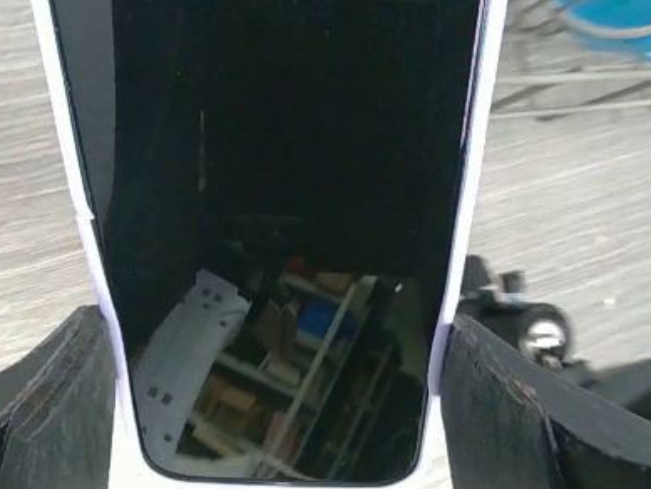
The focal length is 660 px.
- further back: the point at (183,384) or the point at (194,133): point at (183,384)
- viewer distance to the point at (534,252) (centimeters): 47.8
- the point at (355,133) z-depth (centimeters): 11.4
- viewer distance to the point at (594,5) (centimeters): 38.9
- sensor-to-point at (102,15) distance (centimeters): 10.2
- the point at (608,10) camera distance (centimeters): 38.3
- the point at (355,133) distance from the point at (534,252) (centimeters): 39.3
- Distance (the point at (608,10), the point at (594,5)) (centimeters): 1.0
